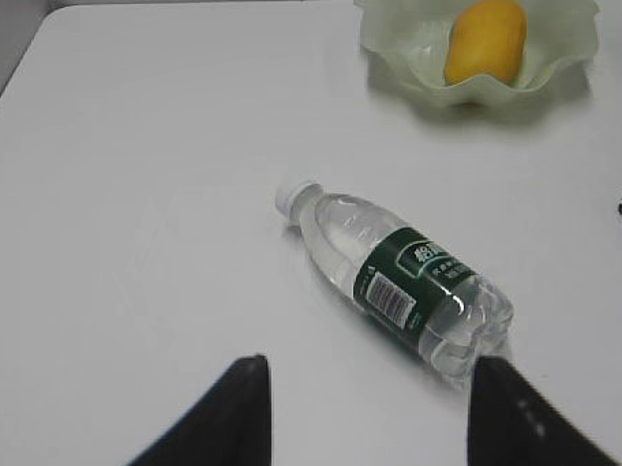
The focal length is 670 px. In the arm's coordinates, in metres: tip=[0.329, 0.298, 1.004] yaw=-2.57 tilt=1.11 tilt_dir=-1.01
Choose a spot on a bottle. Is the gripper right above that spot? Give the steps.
Bottle: pixel (394, 275)
Going straight down, the gripper lands: below the image
Offset right in the image ≈ 0.024 m
Offset up in the image ≈ 0.184 m
Image right, in the arm's axes = (cos(yaw), sin(yaw)) = (cos(-2.57), sin(-2.57)) = (-0.841, -0.541)
Image up, in the arm's axes = (-sin(yaw), cos(yaw)) = (0.541, -0.841)
Move = offset right × image right + offset up × image up = 0.024 × (-0.841, -0.541) + 0.184 × (0.541, -0.841) = (0.079, -0.168) m
New position = tip + move = (0.329, 0.298) + (0.079, -0.168) = (0.408, 0.130) m
Distance to move = √(0.079² + (-0.168)²) = 0.186 m
Lined up (within 0.02 m)? 0.186 ≥ 0.02, so no
